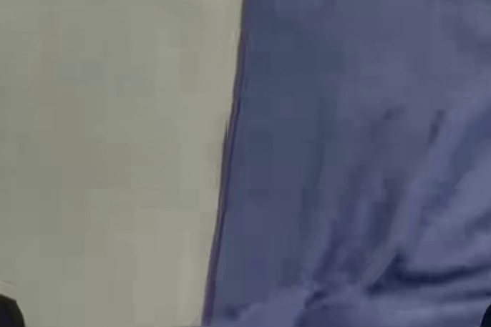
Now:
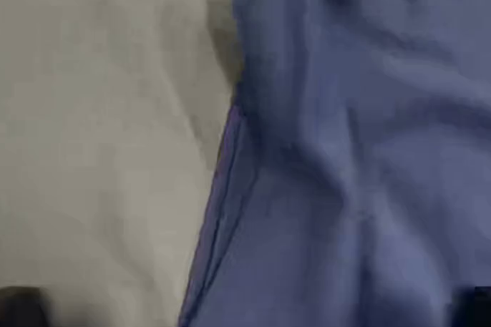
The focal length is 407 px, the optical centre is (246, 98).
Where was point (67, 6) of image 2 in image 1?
out of view
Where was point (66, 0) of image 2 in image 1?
out of view
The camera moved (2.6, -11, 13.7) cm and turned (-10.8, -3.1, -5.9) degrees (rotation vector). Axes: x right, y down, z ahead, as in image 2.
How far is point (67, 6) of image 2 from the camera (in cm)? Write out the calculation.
Same point in image 1: out of view, so can't triangulate
Estimated depth ≈ 16.0 cm
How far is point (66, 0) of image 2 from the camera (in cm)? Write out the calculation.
Same point in image 1: out of view, so can't triangulate
Estimated depth ≈ 16.2 cm
